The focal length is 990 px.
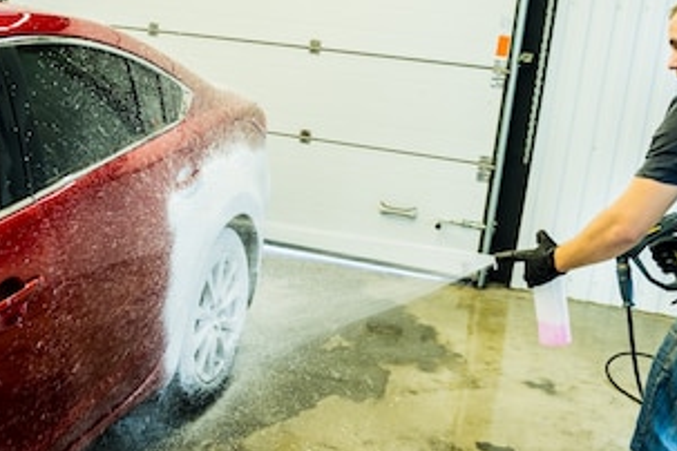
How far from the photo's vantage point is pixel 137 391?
315cm

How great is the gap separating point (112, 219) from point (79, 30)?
0.64 m

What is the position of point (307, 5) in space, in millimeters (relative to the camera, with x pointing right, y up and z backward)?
(-200, 1378, -6182)

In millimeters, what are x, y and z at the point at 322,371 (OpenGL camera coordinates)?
(-77, -669, -4551)

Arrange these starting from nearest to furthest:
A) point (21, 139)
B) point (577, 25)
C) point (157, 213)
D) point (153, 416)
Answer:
point (21, 139), point (157, 213), point (153, 416), point (577, 25)

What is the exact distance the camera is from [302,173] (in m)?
6.39

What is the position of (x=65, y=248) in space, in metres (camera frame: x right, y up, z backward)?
(-0.71, -0.06, -2.51)

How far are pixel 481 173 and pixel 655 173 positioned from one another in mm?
3395

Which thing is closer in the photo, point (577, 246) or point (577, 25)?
point (577, 246)

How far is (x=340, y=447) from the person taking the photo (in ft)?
12.6

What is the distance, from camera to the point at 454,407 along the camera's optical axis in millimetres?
4372

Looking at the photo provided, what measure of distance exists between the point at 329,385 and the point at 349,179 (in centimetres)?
215

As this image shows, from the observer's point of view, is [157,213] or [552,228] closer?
[157,213]

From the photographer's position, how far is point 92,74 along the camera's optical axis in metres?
2.98

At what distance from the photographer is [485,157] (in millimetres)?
6069

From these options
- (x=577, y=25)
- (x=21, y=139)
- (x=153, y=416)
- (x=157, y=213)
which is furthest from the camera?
(x=577, y=25)

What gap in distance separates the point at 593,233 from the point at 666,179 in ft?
0.77

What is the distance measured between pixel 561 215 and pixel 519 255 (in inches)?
124

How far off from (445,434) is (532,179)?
2.37 metres

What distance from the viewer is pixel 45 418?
8.38 feet

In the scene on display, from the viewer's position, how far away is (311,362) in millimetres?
4626

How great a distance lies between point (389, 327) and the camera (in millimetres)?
5255
